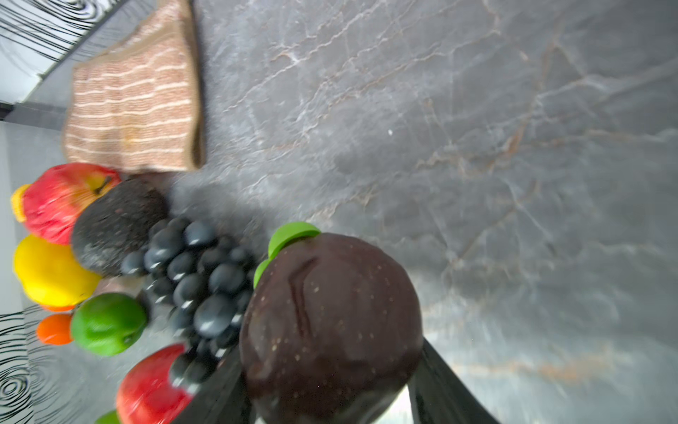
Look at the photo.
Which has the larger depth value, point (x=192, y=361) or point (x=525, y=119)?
point (x=192, y=361)
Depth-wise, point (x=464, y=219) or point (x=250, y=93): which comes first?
point (x=464, y=219)
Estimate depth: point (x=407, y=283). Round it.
3 in
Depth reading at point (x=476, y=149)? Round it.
4 in
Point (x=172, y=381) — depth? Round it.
6 in
